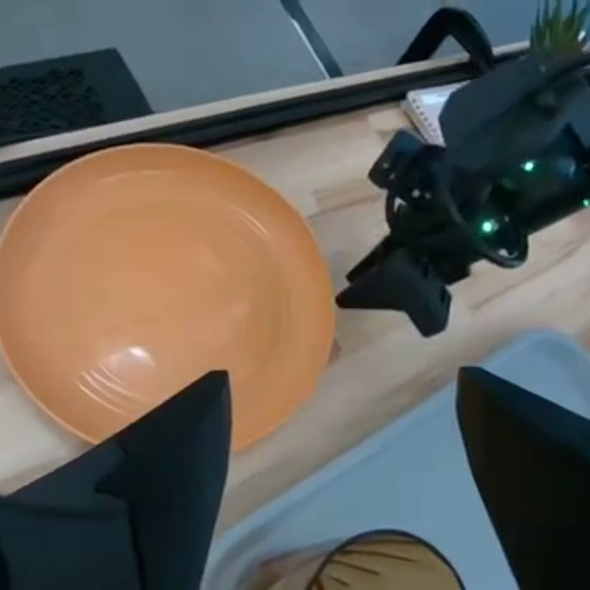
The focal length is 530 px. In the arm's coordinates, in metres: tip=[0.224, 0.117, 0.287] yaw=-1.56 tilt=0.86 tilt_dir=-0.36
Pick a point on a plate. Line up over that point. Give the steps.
Plate: pixel (161, 277)
Going straight down, the gripper lands at: (144, 500)
Error right in the image ≈ -0.005 m, after correcting for the viewing angle (in raw pixels, the point is right of the landing spot)
Error up in the image ≈ 0.167 m
Image right, in the arm's axes = (cos(yaw), sin(yaw)) = (cos(-1.56), sin(-1.56)) = (0.011, -1.000)
Image up, in the arm's axes = (-sin(yaw), cos(yaw)) = (1.000, 0.011)
Move = error right × image right + error up × image up = -0.005 × (0.011, -1.000) + 0.167 × (1.000, 0.011) = (0.167, 0.007) m
Target = tip + move = (0.224, 0.117) + (0.167, 0.007) = (0.391, 0.124) m
Distance to move = √(0.167² + 0.007²) = 0.167 m
Lined up to begin with (within 0.02 m)? 0.167 ≥ 0.02, so no
